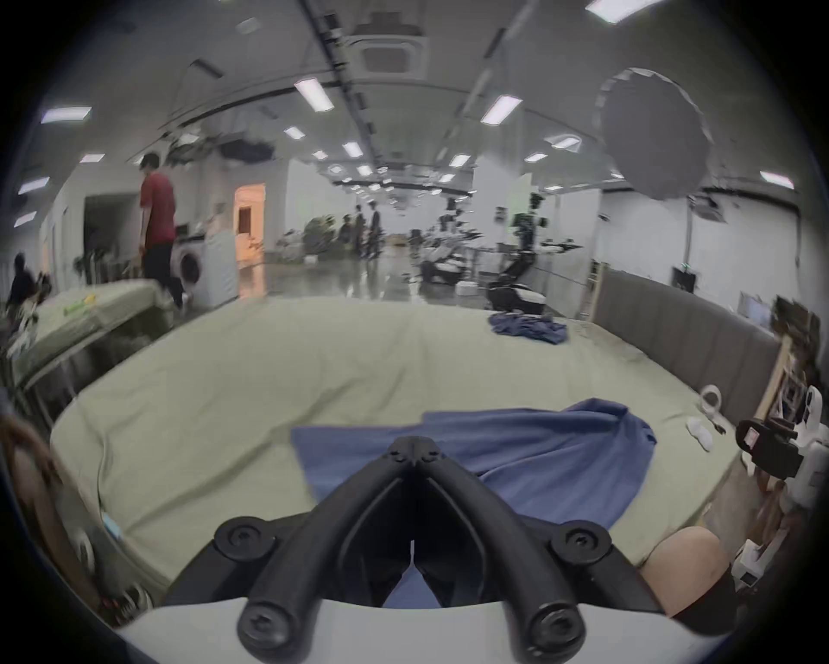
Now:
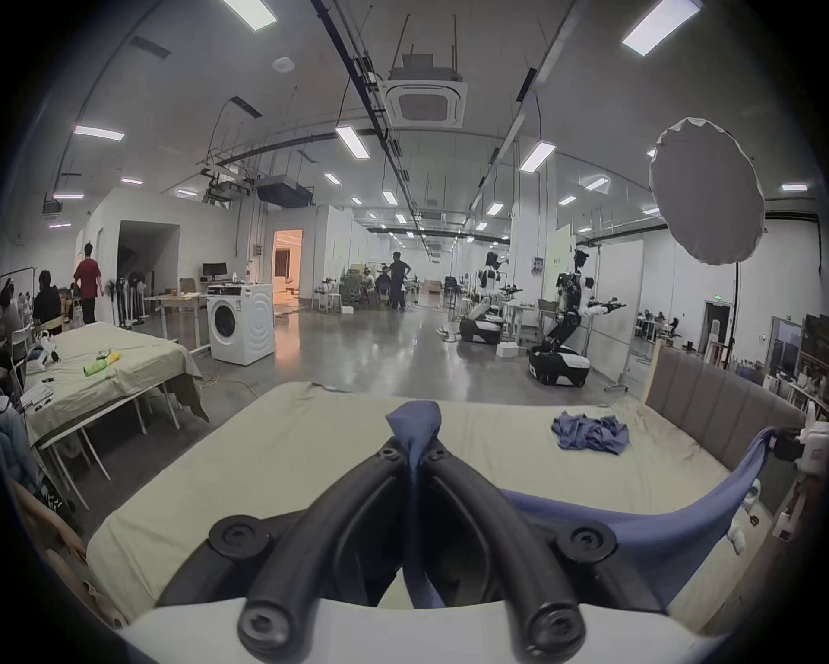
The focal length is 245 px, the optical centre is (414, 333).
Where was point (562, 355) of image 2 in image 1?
[517, 290]
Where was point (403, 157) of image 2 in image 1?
[366, 110]
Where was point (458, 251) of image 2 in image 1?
[424, 205]
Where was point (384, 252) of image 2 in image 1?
[349, 206]
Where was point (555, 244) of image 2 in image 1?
[515, 192]
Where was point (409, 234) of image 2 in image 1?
[374, 186]
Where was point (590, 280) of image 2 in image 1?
[544, 220]
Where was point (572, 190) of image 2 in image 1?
[540, 147]
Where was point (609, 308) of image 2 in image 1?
[564, 247]
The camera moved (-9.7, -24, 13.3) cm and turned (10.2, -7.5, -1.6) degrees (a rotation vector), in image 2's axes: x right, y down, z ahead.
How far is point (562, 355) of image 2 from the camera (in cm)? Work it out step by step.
Match in image 1: (517, 290)
Lens distortion: too large to triangulate
Estimated depth: about 239.9 cm
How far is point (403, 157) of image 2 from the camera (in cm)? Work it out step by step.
Match in image 1: (366, 110)
Lens distortion: too large to triangulate
Estimated depth: about 668.3 cm
